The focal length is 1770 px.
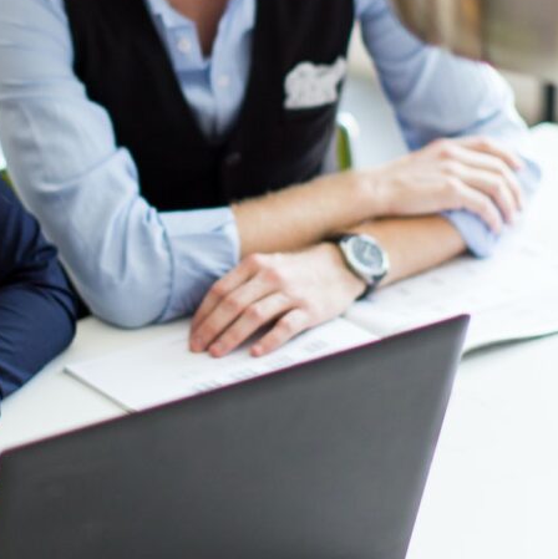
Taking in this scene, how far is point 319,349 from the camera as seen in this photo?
73.0 inches

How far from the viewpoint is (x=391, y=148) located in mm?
3762

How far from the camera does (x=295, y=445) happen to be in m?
1.32

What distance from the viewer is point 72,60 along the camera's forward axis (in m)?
2.13

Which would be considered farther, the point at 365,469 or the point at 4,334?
the point at 4,334

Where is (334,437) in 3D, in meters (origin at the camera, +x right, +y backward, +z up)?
(0.04, -1.34, -0.12)

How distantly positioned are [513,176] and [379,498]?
82 centimetres

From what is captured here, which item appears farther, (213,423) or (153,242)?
(153,242)

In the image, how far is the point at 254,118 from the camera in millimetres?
2276

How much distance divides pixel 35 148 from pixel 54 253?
0.49ft

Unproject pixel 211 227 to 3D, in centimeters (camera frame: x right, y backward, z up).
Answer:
(-8, -202, 6)

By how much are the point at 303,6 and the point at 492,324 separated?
22.4 inches

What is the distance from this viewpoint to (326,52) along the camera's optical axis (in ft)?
7.56

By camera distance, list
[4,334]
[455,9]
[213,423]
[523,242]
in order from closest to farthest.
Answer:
[455,9] < [213,423] < [4,334] < [523,242]

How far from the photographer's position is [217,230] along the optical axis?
6.62 ft

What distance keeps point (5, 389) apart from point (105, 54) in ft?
1.82

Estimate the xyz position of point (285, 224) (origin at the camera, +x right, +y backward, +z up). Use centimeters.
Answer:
(1, -206, 6)

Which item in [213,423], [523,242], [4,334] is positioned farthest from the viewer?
[523,242]

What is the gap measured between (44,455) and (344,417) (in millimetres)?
262

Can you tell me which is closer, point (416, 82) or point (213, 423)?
point (213, 423)

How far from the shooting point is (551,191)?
226cm

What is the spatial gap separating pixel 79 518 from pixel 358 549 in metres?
0.29

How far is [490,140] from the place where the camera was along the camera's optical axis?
2.23 meters
